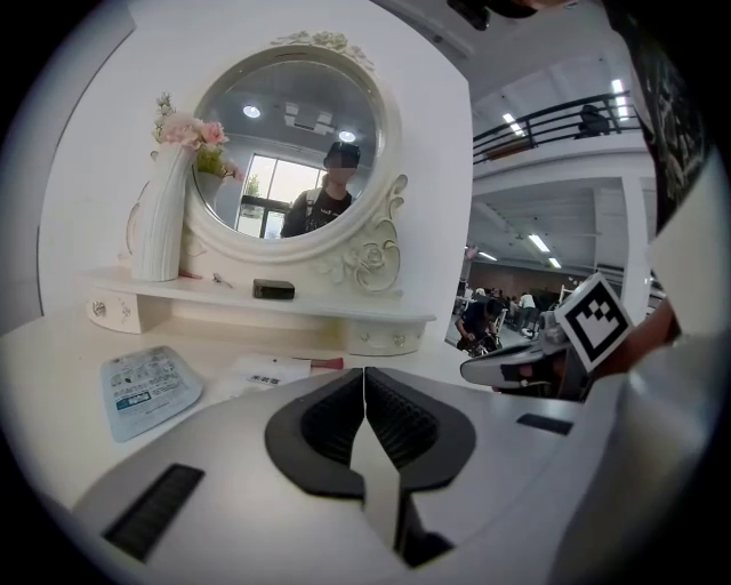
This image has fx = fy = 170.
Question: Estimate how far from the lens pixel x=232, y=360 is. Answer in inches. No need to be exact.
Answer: 8 inches

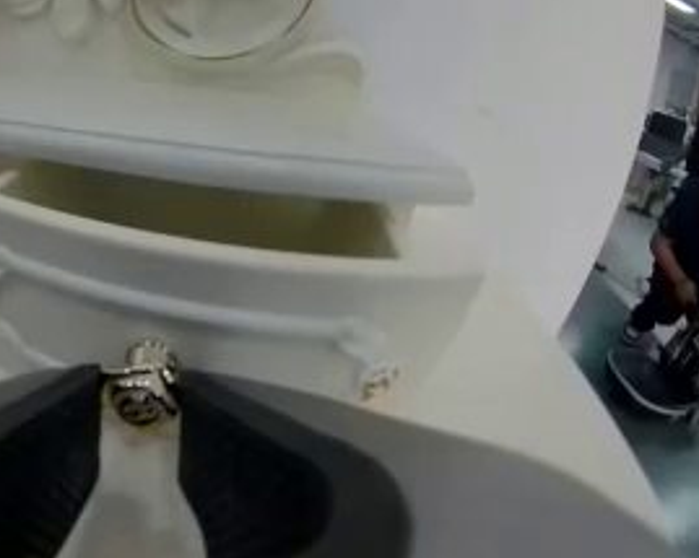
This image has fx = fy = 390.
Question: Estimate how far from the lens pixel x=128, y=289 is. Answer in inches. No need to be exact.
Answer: 4 inches

